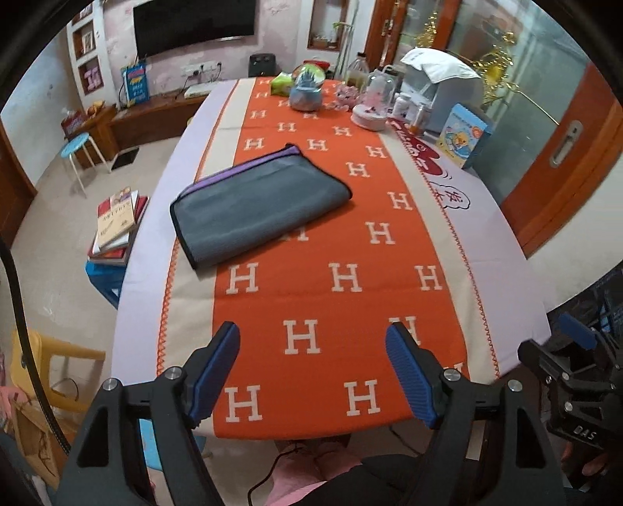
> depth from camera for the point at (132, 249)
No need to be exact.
~34 centimeters
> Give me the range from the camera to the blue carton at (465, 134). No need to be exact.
~51 centimeters
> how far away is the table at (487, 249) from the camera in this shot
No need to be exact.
~43 centimeters
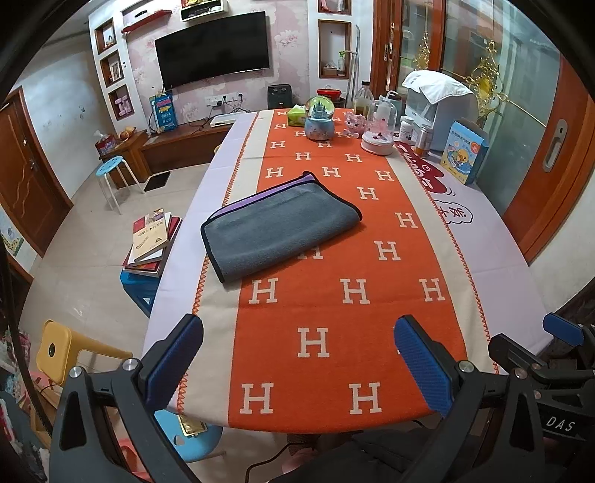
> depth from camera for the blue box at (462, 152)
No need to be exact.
~52 centimeters
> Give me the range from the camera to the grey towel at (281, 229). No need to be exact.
~44 centimeters
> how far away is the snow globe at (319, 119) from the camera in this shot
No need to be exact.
~65 centimeters
